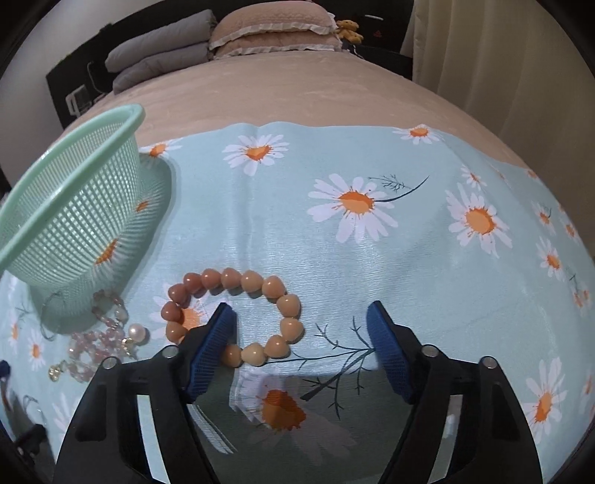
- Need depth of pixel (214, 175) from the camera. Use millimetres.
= 171
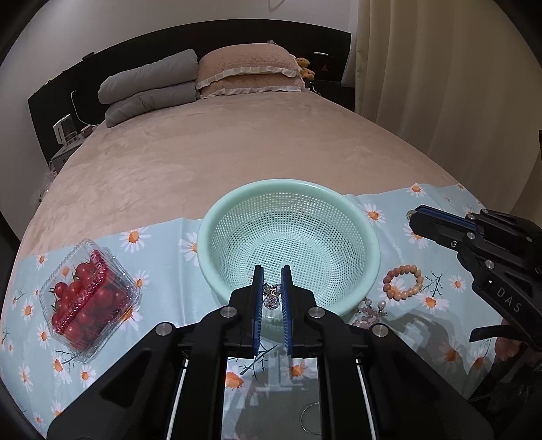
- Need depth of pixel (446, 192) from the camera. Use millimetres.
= 443
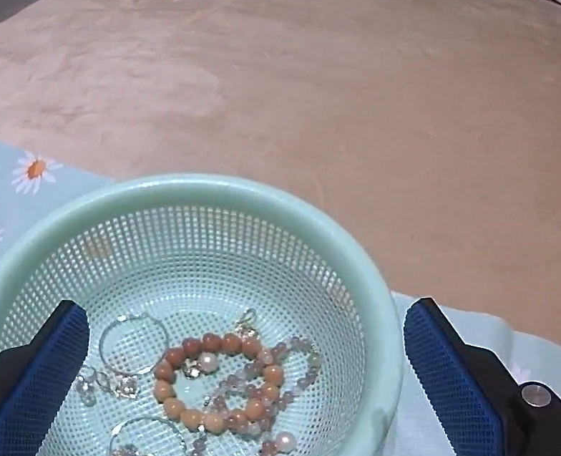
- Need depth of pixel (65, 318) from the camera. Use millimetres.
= 101
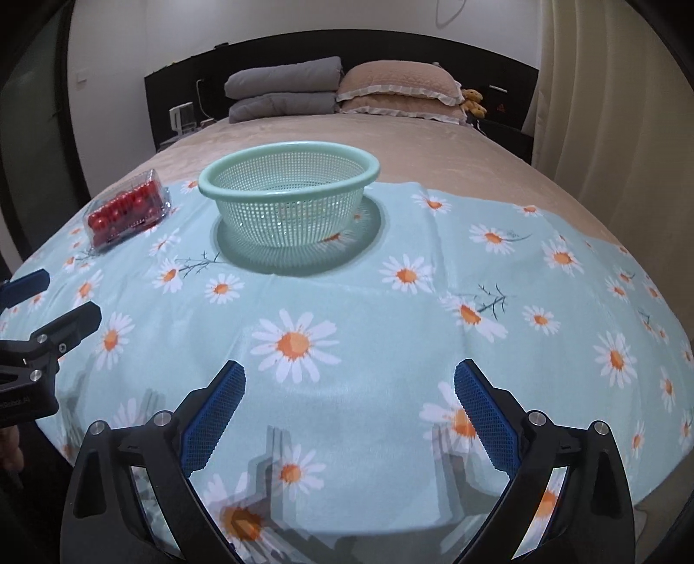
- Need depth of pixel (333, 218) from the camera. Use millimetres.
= 259
